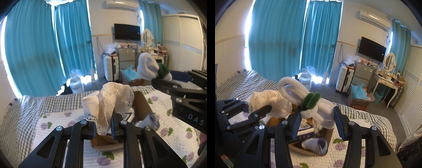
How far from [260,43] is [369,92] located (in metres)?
2.46

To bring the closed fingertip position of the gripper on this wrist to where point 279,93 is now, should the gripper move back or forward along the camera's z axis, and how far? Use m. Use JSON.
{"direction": "forward", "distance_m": 0.021}

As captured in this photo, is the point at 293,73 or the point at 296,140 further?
the point at 293,73

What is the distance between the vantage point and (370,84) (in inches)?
66.75

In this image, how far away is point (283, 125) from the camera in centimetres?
7.0

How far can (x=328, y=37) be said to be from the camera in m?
1.76

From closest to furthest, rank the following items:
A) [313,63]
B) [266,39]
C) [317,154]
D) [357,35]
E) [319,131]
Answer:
[317,154] → [319,131] → [266,39] → [357,35] → [313,63]

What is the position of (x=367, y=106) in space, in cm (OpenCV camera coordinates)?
(96.8, 38.5, 134.2)

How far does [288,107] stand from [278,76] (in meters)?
1.57

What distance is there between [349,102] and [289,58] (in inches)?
63.49

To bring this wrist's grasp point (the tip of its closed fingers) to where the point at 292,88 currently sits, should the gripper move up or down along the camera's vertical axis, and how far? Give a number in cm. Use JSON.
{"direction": "up", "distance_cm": 3.4}

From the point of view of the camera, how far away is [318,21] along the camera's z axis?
1.58 m

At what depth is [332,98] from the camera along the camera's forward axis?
1.68 meters

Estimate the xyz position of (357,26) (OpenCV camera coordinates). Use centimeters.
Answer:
(93.7, -145.2, 134.0)

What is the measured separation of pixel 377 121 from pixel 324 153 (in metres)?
0.39

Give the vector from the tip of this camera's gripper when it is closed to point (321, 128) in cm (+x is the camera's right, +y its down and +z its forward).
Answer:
(1.5, 15.4, 20.4)

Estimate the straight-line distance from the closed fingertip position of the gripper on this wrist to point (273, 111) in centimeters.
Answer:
10.0

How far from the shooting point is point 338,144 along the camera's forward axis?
0.28 meters

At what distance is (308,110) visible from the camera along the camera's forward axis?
0.329ft

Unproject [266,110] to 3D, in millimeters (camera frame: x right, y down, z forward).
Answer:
(-104, 48, 132)

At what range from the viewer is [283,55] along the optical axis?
57.05 inches

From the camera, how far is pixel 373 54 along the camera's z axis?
1.48 m

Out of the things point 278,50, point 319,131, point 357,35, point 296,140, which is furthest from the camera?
point 357,35

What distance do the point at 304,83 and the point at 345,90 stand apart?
0.93 metres

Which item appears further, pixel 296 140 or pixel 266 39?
pixel 266 39

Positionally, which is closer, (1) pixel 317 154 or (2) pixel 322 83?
(1) pixel 317 154

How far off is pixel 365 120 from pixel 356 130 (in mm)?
408
